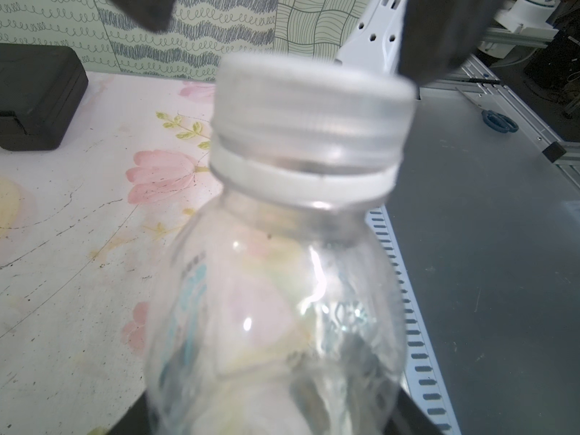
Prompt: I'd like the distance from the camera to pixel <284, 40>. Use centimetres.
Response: Close to 52.4 cm.

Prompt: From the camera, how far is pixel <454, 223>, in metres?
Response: Depth: 0.393 m.

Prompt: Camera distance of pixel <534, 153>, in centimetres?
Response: About 52.5 cm from the camera.

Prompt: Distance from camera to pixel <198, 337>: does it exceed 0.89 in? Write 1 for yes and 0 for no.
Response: 1

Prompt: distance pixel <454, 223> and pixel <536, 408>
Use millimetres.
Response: Roughly 211 mm.

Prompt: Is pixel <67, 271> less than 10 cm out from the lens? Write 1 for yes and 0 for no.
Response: 0

